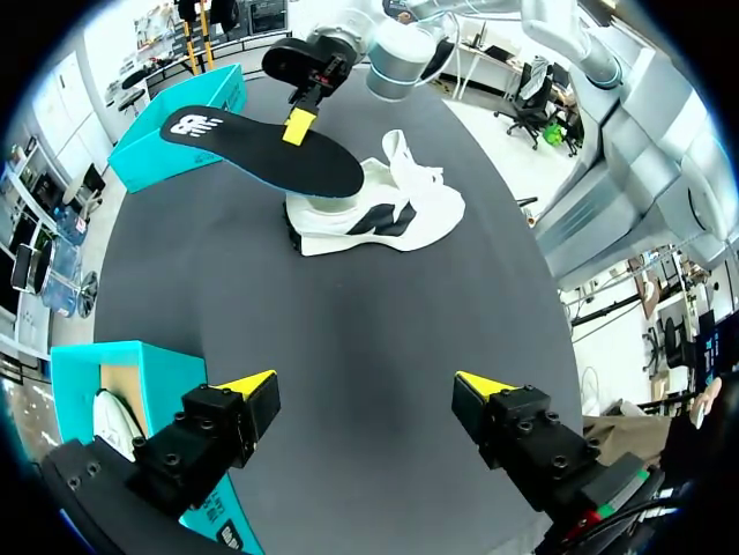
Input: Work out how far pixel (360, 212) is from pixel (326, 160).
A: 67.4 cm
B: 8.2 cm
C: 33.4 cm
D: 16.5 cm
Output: B: 8.2 cm
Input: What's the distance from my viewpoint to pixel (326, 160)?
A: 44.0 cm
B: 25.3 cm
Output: B: 25.3 cm
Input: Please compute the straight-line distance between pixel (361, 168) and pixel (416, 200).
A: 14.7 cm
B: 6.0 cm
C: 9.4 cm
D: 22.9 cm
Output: C: 9.4 cm
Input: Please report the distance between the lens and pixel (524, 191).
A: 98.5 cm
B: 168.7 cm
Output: B: 168.7 cm
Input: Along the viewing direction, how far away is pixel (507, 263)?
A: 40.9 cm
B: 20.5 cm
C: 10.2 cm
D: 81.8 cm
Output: A: 40.9 cm
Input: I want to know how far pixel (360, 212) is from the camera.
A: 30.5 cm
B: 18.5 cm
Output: A: 30.5 cm
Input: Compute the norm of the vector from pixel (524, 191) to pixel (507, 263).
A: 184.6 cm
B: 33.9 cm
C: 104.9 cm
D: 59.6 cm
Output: A: 184.6 cm
